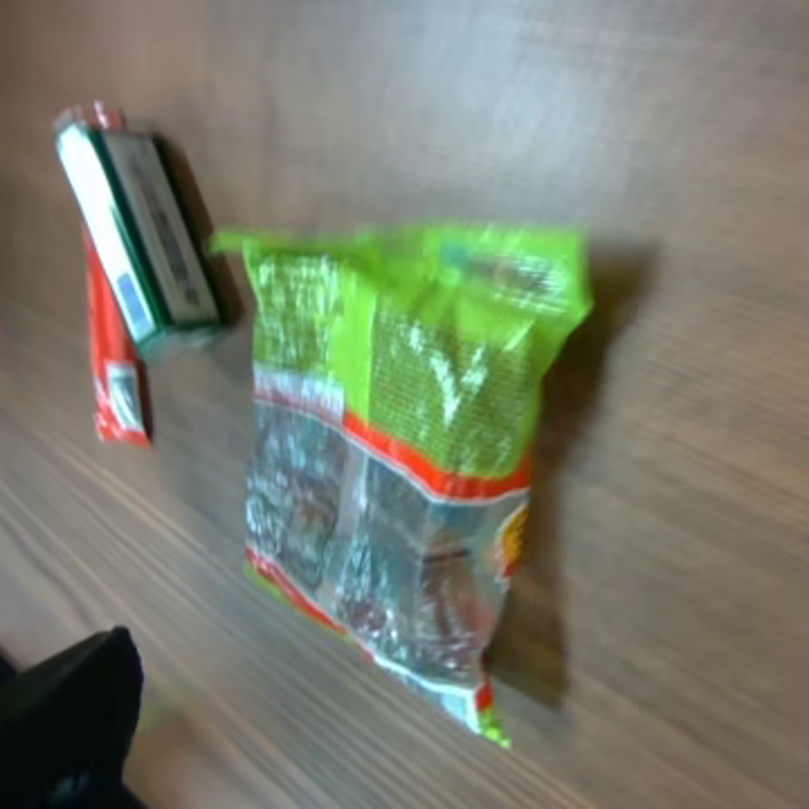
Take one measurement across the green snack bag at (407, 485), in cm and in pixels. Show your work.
True size ≈ 15.4 cm
Edges: (399, 231), (414, 689)
Apparent size = √((414 - 399)² + (689 - 231)²) = 458 px
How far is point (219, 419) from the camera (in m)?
0.329
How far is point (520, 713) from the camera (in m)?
0.263
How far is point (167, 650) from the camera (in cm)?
39.7
